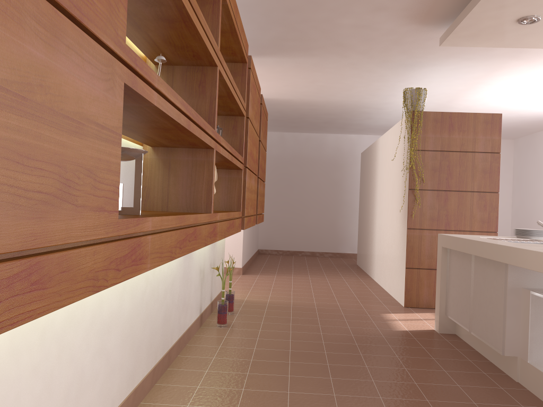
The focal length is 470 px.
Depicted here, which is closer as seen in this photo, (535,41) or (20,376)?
(20,376)

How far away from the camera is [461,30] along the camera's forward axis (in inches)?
140

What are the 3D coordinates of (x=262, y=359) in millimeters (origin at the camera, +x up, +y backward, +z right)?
(-984, -2963, -58)

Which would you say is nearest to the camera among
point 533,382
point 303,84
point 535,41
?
point 533,382

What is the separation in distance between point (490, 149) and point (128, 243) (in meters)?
4.57

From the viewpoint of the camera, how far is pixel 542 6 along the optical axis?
3097 mm

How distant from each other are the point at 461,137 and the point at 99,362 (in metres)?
4.14

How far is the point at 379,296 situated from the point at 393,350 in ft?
6.82

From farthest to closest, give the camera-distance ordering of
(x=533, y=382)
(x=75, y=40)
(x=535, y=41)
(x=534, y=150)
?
(x=534, y=150) > (x=535, y=41) > (x=533, y=382) > (x=75, y=40)

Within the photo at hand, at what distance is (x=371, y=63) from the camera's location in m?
4.88

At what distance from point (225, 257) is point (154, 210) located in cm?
470

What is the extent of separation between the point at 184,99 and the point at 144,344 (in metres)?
1.21

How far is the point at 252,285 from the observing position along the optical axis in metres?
5.74

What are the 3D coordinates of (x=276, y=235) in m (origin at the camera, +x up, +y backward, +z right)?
(-0.64, -9.56, 0.09)

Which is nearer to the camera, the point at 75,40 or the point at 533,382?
the point at 75,40

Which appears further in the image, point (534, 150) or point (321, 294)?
point (534, 150)

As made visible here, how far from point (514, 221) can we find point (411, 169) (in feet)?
18.3

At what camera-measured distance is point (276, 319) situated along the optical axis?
4.03 meters

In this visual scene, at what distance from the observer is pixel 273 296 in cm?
508

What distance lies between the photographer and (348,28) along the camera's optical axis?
13.0ft

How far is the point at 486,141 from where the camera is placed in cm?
474

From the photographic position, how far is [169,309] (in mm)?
2760

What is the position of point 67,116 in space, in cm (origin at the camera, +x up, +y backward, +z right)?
(13, -69, -30)
